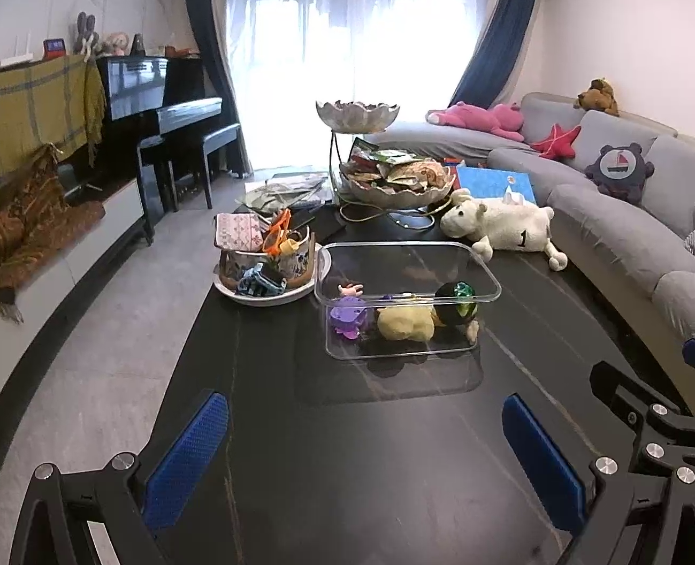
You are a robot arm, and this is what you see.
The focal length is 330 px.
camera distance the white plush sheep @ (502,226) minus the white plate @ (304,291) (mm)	125
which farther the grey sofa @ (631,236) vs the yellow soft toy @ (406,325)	grey sofa
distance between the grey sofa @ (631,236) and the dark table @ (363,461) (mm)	1116
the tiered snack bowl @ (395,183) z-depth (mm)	677
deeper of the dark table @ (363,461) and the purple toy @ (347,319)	purple toy
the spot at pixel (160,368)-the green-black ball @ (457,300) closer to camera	green-black ball @ (457,300)
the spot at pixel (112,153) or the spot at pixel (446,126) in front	spot at pixel (112,153)
